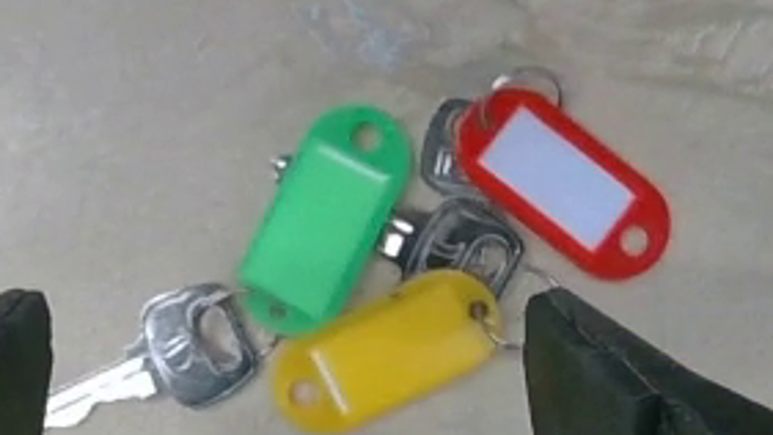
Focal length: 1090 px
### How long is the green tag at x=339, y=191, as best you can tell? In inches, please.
1.9 in

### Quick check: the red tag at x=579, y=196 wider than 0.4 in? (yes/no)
yes

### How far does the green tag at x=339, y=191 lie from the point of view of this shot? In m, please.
0.217 m

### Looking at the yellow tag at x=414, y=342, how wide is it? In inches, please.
0.8 in

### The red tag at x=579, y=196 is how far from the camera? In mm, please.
216 mm

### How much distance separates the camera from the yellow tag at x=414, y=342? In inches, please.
8.5 in

